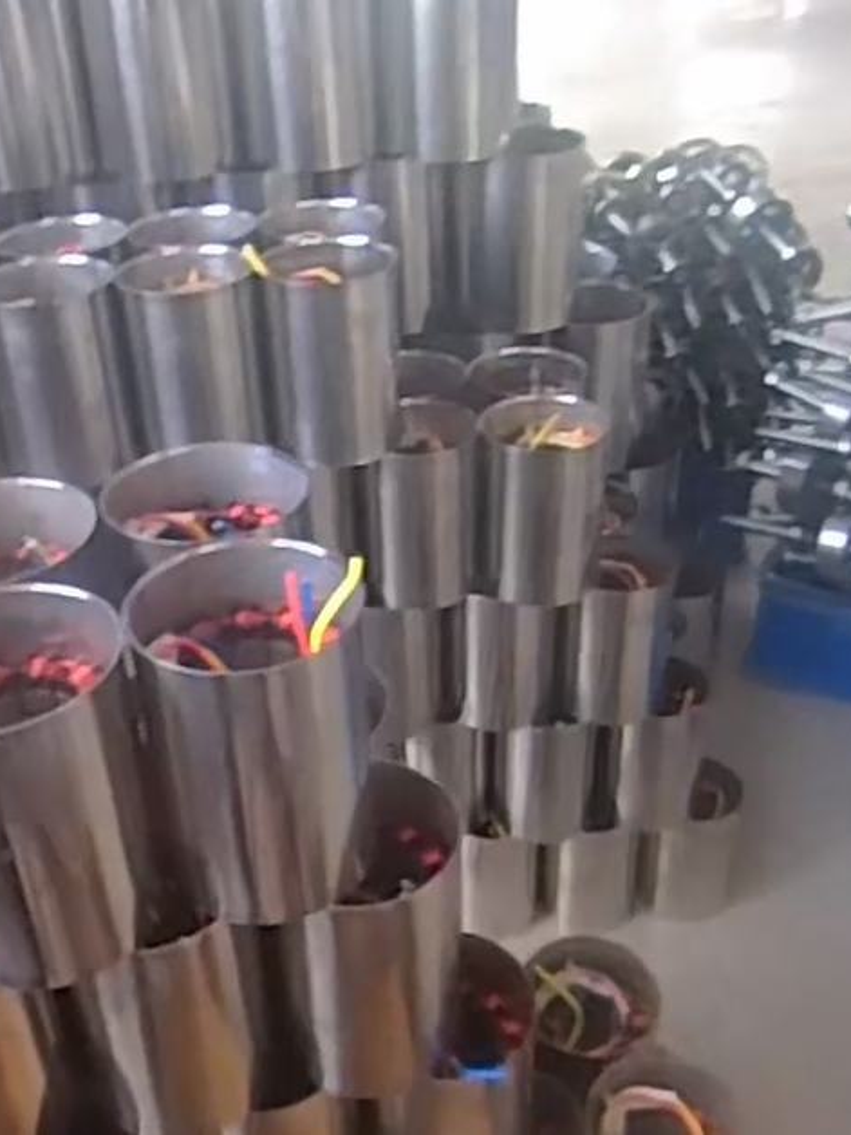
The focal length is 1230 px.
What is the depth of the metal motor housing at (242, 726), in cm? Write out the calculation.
Opposite edges: (225, 540), (303, 918)
Physical span ≈ 16.2 cm
Apparent span = √((303 - 225)² + (918 - 540)²) = 386 px
Depth = focal length · physical span / apparent span = 1230 · 16.2 / 386 = 51.6 cm
